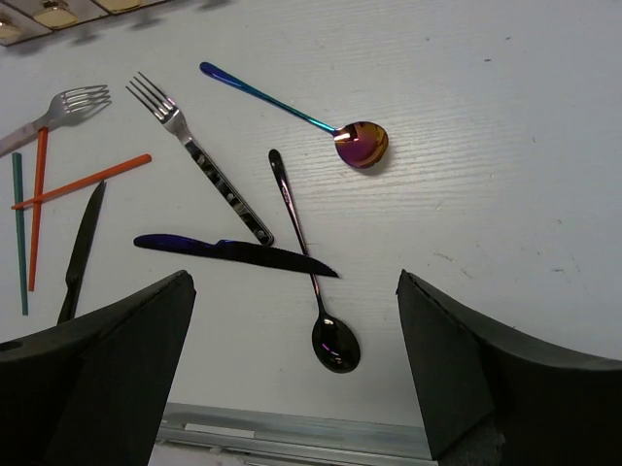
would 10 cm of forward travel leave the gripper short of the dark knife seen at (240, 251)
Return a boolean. true
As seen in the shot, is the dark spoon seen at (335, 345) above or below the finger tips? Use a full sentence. The dark spoon seen at (335, 345) appears below the finger tips in the shot.
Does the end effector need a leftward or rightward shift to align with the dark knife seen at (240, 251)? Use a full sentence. From the hand's current position, the dark knife seen at (240, 251) is to the left.
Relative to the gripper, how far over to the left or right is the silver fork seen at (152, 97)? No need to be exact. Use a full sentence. To be in line with the silver fork seen at (152, 97), the fingertips should slide 16 cm to the left.
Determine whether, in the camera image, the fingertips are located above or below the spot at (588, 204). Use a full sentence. The fingertips appear below the spot at (588, 204) in the camera image.
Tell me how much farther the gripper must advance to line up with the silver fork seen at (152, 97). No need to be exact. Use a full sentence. For the fingertips to be even with the silver fork seen at (152, 97), the arm must advance 27 cm.
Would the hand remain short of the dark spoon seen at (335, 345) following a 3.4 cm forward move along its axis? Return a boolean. true
